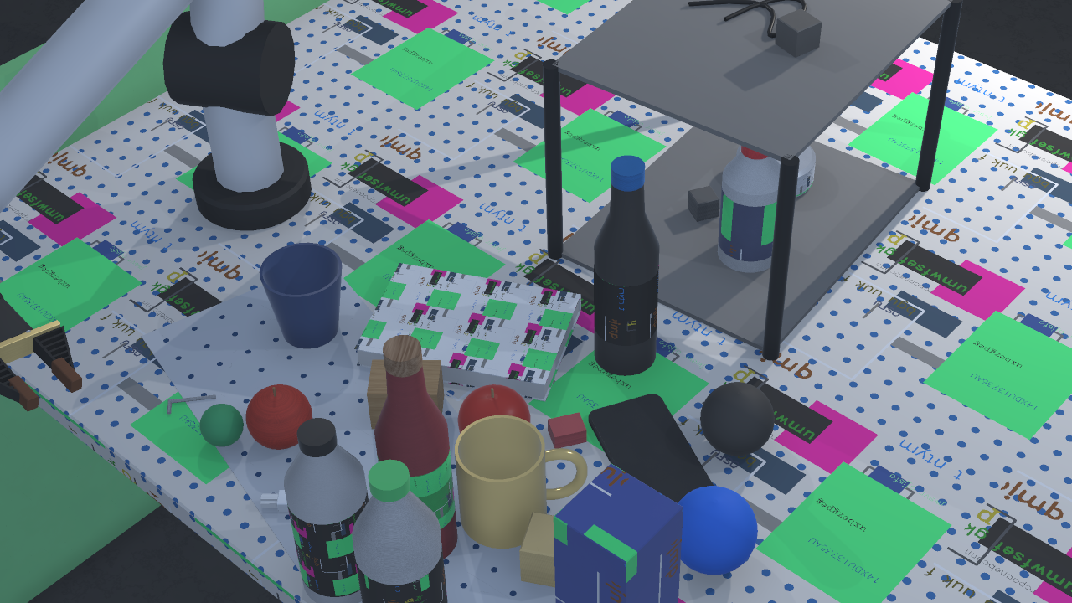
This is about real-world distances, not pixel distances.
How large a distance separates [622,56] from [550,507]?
1.418 ft

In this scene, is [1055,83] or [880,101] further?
[1055,83]

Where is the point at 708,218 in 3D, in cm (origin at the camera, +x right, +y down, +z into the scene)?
(18.3, -8.8, 171.9)

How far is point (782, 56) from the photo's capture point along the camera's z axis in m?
1.53

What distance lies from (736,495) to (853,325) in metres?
0.32

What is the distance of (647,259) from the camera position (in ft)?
4.82

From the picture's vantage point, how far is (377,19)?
2034 mm

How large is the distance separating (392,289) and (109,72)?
0.34 meters

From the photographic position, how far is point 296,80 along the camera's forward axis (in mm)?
1940

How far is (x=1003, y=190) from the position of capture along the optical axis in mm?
1752

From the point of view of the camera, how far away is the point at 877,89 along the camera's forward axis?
74.67 inches

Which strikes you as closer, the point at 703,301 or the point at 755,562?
the point at 755,562

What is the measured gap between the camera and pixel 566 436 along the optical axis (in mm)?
1484

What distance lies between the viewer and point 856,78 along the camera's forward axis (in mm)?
1504

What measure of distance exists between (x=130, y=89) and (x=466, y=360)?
610 millimetres

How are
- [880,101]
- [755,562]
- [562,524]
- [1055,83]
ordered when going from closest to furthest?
[562,524] → [755,562] → [880,101] → [1055,83]

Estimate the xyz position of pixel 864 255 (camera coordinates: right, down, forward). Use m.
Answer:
(0.340, -0.047, 1.679)
